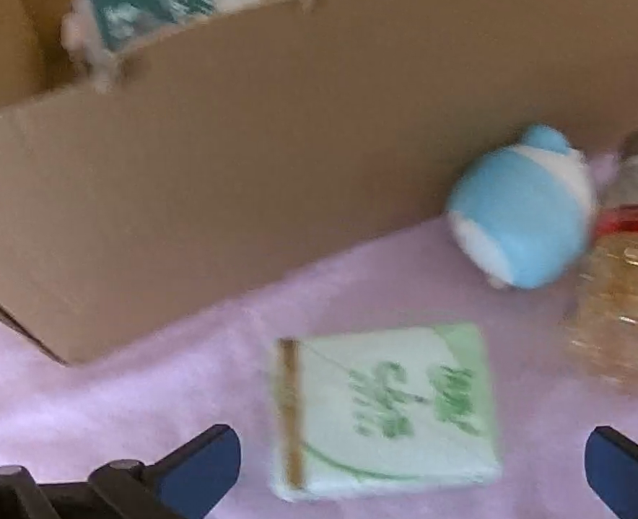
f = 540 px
(1) how far point 141,3 from point 196,24
In cm, please.
Solution: That's roughly 15.1 cm.
(2) What's the depth to point 99,432 (cm)?
Solution: It's 16.4 cm away.
(3) How far off is point 77,408 from whoever took this picture (cm)?
Solution: Approximately 16.8 cm.
(4) What's the range from the camera to point 434,221 (cm)?
Solution: That's 19.2 cm.
(5) Determine whether point 141,3 is located at a distance greater than 10 cm from the camera. Return a boolean.
Solution: true
(6) Identify the one closer to the camera: point 196,24 or point 76,310.
Solution: Closer: point 196,24
(7) If I'm looking through this camera, how far away is point 512,89 (cm)?
Solution: Around 14.4 cm.
(8) Please give distance of point 434,221 from point 77,408. In cm, please.
Solution: Roughly 14.4 cm in a straight line.
